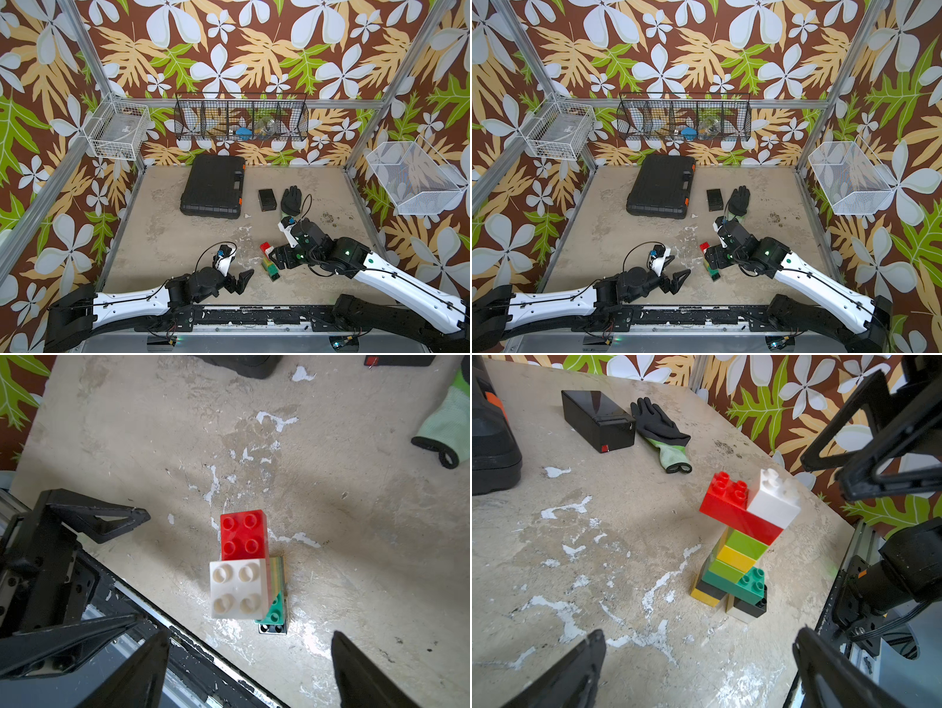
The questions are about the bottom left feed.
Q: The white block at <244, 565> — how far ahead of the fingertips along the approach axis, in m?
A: About 0.032 m.
